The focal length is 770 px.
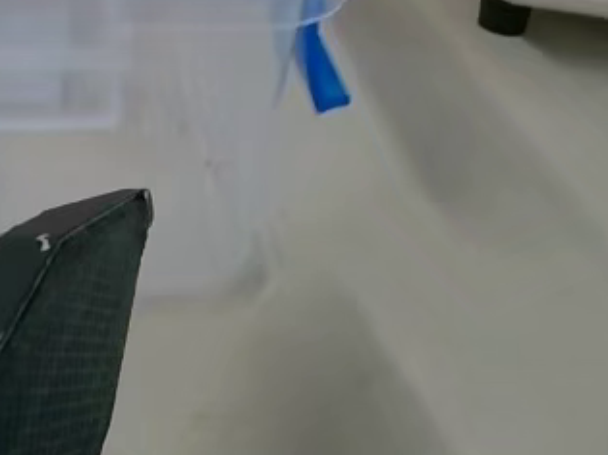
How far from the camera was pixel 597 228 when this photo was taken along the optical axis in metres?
0.184

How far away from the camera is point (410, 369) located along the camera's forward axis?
0.477 ft

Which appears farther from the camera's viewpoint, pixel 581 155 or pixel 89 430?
pixel 581 155

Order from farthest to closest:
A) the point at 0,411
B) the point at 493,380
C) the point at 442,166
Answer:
1. the point at 442,166
2. the point at 493,380
3. the point at 0,411

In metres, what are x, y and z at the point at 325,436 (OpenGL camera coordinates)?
(0.004, -0.036, -0.133)

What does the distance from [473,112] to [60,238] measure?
0.534 feet

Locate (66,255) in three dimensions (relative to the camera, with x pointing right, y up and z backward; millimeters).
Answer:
(-23, -3, -77)

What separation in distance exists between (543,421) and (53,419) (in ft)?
0.314

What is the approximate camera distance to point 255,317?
0.151m

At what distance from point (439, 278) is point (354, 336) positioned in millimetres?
26

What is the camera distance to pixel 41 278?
72mm

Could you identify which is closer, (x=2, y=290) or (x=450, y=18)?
(x=2, y=290)

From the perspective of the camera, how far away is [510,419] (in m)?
0.139

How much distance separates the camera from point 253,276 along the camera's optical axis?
158 millimetres

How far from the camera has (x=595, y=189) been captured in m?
0.198

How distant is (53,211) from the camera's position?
0.291ft

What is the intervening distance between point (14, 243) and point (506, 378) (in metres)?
0.100

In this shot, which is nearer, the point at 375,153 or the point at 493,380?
the point at 493,380

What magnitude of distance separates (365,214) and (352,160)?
0.021 m

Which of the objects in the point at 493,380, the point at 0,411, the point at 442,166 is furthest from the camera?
the point at 442,166

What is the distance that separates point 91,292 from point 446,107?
156mm

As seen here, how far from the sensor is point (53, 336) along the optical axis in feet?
0.241

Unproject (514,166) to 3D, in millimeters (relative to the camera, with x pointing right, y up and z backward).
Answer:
(56, 16, -201)
